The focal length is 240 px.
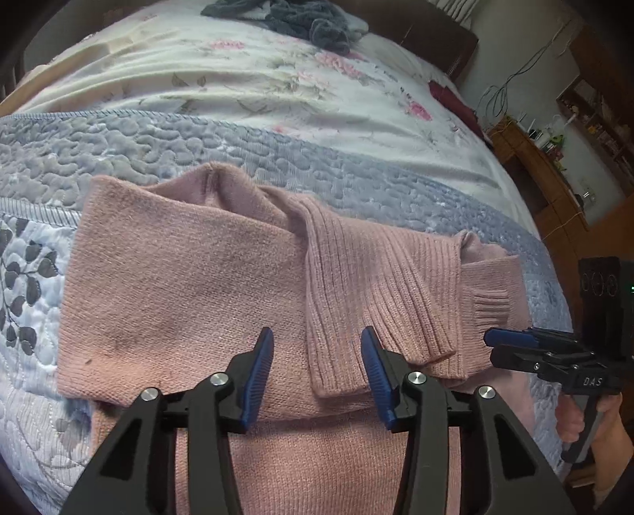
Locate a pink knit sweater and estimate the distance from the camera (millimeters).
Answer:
(178, 277), 132 millimeters

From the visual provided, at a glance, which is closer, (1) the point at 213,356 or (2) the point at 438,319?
(1) the point at 213,356

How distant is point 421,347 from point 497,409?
0.297ft

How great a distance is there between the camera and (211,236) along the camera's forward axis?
14.7 centimetres

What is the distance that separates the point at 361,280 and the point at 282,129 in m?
0.232

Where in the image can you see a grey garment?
(300,20)

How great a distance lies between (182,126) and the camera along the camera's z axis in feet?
0.665

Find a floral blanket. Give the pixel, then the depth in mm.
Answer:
(258, 79), 304 mm

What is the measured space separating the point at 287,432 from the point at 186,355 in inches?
2.92

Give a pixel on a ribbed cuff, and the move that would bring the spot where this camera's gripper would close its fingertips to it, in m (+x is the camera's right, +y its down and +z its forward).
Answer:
(491, 305), offset (0.212, 0.008, 0.106)

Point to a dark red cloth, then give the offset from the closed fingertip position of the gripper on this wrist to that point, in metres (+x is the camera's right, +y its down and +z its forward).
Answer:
(447, 99), offset (0.595, -0.806, 0.650)

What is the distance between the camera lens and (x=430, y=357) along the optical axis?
0.140m

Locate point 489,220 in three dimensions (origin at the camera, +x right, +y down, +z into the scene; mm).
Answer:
(336, -96, 379)

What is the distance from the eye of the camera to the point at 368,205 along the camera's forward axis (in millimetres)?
272

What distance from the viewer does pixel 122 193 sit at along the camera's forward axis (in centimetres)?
12.2

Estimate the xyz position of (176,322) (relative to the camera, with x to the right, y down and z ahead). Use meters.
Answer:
(-0.082, 0.031, 0.123)

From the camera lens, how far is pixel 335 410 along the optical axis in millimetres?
134

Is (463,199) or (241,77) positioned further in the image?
(463,199)

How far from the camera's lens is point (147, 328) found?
0.370 feet

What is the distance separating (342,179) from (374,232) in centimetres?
11.3

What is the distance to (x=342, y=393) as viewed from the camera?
0.438ft

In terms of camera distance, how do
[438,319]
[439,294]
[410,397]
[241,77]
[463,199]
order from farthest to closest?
[463,199]
[241,77]
[439,294]
[438,319]
[410,397]

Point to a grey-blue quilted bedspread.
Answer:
(118, 150)
